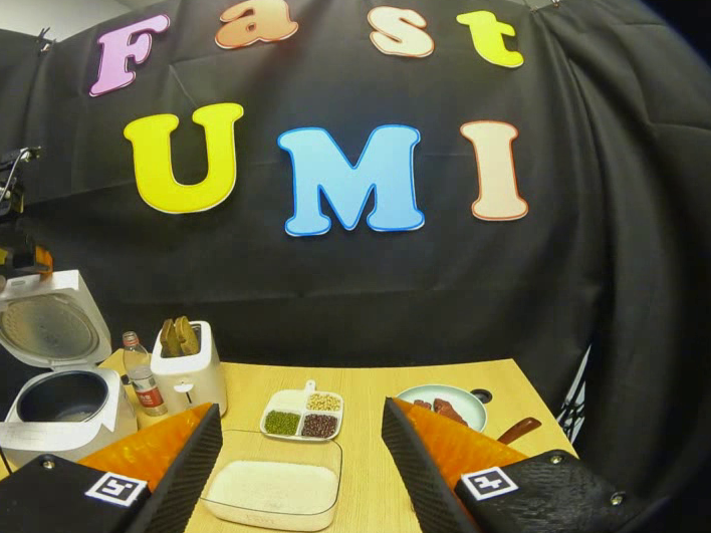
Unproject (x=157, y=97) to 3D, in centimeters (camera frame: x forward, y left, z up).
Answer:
(62.4, 49.1, 51.5)

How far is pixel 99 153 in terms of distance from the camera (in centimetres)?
63.0

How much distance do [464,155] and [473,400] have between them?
2.120 feet

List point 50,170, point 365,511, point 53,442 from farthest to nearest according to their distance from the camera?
point 50,170
point 365,511
point 53,442

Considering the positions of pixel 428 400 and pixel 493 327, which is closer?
pixel 428 400

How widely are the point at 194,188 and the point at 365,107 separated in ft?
1.558

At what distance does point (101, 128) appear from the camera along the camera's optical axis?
0.613 metres

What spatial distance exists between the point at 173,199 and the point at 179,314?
35.0 centimetres

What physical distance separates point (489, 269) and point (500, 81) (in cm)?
61.2

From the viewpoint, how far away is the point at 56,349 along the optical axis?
0.393m

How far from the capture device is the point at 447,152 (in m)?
0.754

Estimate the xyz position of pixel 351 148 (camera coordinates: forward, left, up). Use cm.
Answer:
(73.1, 0.0, 32.0)

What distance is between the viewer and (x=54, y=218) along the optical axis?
643mm

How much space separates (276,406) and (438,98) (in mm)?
906

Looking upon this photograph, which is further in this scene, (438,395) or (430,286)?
(430,286)

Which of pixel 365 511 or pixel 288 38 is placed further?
pixel 288 38

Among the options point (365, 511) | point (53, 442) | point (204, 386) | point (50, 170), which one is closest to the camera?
point (53, 442)

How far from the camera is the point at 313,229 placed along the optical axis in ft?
2.513

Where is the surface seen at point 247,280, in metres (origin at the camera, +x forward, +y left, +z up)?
(0.774, 0.266, -0.040)

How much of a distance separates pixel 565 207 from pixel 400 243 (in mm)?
525

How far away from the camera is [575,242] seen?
0.769m

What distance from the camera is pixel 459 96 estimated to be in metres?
0.726

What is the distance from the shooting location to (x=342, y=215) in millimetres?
767
